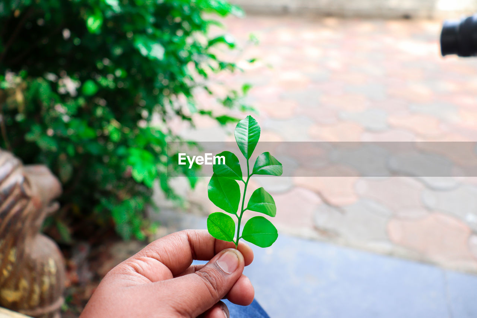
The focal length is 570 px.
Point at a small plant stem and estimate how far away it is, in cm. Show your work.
Pixel: (243, 204)
Edge pixels: (236, 248), (247, 159)
Span in the image = √((247 − 236)² + (248 − 159)²) = 90 px
True span ≈ 6.7 cm
Depth = focal length × true span / span in the image = 570 × 6.7 / 90 = 42.4 cm
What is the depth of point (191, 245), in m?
0.516
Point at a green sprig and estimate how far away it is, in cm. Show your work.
Pixel: (231, 191)
Edge pixels: (235, 247), (247, 116)
Span in the image = √((247 − 235)² + (247 − 116)²) = 132 px
True span ≈ 10.1 cm
Depth = focal length × true span / span in the image = 570 × 10.1 / 132 = 43.6 cm
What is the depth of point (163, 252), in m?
0.503
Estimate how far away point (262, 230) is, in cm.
45.1
